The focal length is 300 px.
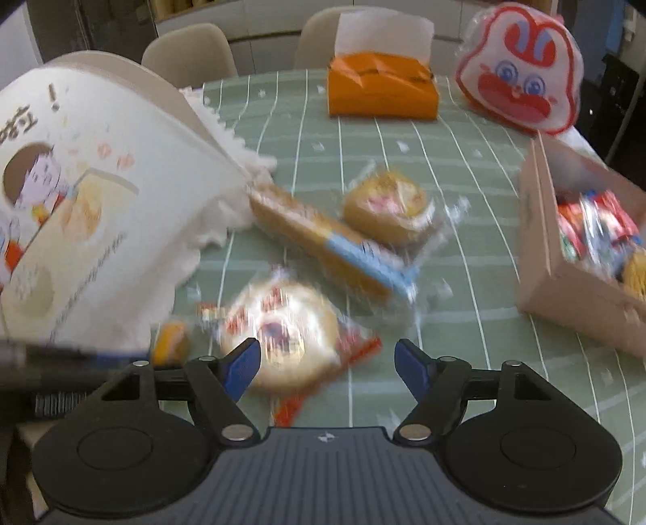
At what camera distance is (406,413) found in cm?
17.3

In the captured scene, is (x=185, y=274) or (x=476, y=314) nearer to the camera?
(x=476, y=314)

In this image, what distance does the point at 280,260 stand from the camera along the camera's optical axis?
0.806 ft

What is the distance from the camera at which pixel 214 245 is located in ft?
0.846

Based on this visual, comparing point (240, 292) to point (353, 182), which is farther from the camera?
point (353, 182)

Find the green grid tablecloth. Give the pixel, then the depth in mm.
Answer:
[464, 322], 206 mm

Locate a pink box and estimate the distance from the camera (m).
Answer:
(565, 274), 0.159 m

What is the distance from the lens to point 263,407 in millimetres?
179

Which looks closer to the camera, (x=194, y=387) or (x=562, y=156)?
(x=194, y=387)

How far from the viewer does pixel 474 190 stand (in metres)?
0.287

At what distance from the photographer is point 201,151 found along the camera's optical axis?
9.82 inches

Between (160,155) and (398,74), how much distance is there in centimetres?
31.5

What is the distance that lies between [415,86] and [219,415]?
424 millimetres

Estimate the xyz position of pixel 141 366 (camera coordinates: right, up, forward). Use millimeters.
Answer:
(-58, -29, 79)

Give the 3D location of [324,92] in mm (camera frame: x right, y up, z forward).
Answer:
(-2, 302, 440)

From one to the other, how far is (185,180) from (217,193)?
0.115 ft

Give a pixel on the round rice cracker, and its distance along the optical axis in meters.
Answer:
(282,335), 0.180 meters

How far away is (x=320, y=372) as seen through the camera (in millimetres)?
179

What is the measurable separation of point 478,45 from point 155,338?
1.808 ft

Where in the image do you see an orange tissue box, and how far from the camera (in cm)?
(381, 90), 34.1 cm

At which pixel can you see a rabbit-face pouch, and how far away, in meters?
[520, 69], 0.293 meters

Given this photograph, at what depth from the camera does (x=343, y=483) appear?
44 millimetres
